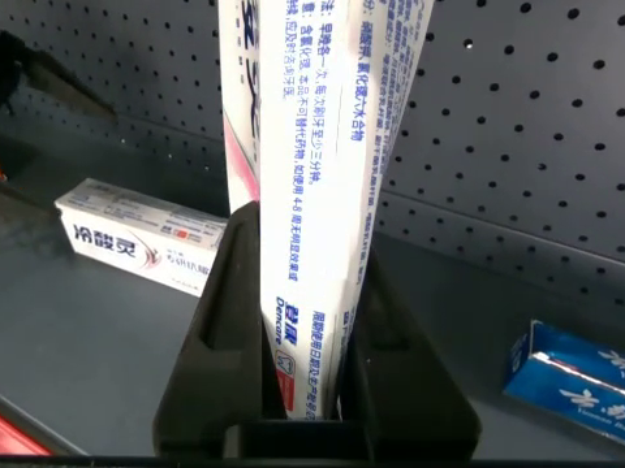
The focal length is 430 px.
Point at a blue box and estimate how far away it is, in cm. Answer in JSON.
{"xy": [602, 377], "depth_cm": 28.1}
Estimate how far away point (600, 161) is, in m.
0.310
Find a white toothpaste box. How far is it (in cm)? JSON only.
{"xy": [141, 237], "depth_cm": 37.1}
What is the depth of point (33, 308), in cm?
37.5
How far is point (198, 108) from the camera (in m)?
0.441
